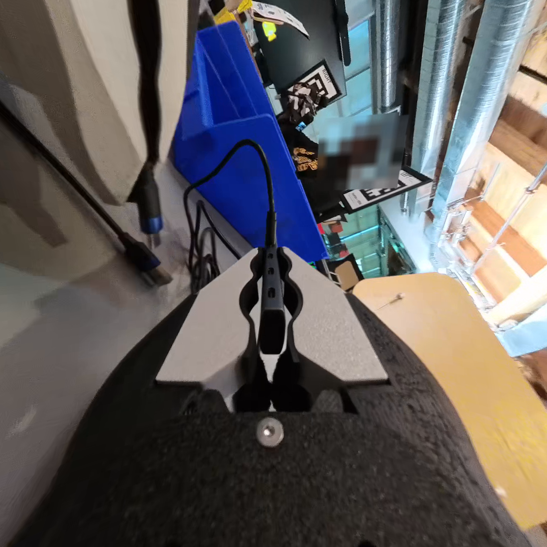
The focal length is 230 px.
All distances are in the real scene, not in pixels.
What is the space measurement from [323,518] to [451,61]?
4.290 meters

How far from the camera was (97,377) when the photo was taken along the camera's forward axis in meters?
0.097

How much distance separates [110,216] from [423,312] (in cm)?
46.0

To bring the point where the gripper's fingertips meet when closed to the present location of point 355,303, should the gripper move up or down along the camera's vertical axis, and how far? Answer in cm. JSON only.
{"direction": "down", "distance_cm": 2.7}

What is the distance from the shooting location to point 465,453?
49 mm

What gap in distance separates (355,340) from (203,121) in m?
0.212

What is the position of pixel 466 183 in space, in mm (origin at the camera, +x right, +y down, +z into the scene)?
(2984, -1392, 3542)

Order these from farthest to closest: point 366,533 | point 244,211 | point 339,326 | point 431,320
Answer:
point 431,320
point 244,211
point 339,326
point 366,533

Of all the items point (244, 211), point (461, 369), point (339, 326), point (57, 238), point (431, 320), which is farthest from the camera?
point (431, 320)

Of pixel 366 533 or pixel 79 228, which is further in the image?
pixel 79 228

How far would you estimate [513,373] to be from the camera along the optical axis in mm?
365

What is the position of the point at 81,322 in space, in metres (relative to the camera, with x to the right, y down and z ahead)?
(-0.083, 0.021, 0.098)

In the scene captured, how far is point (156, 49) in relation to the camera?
0.079 meters

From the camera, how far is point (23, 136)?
10.3 cm

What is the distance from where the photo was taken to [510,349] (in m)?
3.260

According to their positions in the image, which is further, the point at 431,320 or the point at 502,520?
the point at 431,320

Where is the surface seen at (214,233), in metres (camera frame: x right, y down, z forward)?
(-0.064, -0.044, 0.252)

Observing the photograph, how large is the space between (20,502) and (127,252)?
10.4 cm

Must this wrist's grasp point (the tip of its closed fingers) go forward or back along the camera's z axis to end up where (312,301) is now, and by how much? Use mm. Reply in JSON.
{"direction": "back", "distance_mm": 61}

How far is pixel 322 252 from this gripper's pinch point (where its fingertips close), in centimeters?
25.8

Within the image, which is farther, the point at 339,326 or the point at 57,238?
the point at 57,238

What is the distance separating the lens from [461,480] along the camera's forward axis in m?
0.046

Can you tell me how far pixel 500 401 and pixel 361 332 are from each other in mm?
436

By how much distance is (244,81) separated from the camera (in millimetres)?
333

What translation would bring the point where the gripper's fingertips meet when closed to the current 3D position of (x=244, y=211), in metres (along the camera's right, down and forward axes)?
(-0.036, -0.062, 0.133)

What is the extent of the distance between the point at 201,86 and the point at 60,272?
222mm

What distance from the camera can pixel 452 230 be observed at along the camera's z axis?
4.451 m
